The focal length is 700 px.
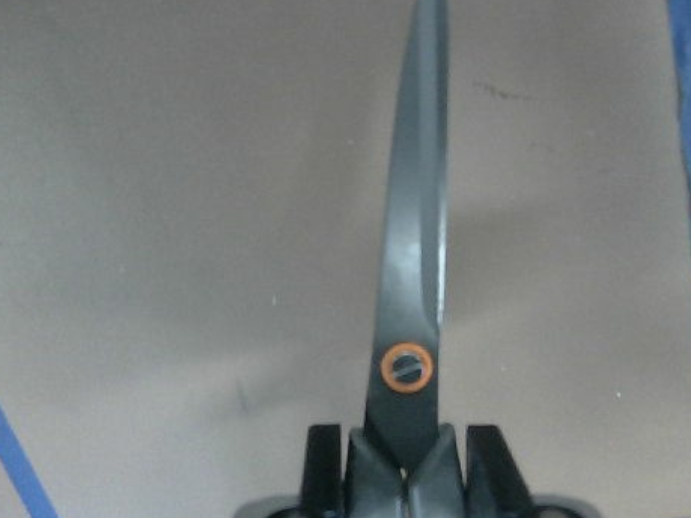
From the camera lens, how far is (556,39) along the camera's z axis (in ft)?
0.636

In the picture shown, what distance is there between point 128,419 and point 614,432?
6.44 inches

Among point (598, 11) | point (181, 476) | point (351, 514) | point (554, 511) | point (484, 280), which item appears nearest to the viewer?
point (554, 511)

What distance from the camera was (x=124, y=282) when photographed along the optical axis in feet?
0.723

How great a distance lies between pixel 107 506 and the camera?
248 millimetres

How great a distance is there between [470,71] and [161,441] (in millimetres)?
157

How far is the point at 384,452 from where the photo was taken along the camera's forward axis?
144mm

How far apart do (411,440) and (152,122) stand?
4.77 inches

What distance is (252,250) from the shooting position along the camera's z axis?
216 millimetres

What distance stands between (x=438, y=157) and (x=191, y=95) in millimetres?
91

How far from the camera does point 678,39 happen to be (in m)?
0.193

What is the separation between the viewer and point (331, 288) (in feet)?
0.717

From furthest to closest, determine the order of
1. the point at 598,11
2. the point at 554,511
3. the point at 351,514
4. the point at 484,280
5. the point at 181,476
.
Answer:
the point at 181,476
the point at 484,280
the point at 598,11
the point at 351,514
the point at 554,511

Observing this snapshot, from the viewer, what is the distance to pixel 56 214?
215 mm

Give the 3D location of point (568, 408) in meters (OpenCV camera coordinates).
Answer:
(0.074, 0.050, 0.229)

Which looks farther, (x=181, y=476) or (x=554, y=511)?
(x=181, y=476)

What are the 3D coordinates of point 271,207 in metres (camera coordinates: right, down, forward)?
(-0.022, -0.016, 0.211)

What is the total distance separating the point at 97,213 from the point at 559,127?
0.140 meters

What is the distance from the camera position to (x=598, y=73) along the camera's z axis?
19.6 cm

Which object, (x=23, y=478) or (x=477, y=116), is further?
(x=23, y=478)

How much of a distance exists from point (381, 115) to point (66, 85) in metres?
0.092

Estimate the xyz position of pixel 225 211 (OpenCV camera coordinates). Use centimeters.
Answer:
(-3.7, -1.4, 21.2)
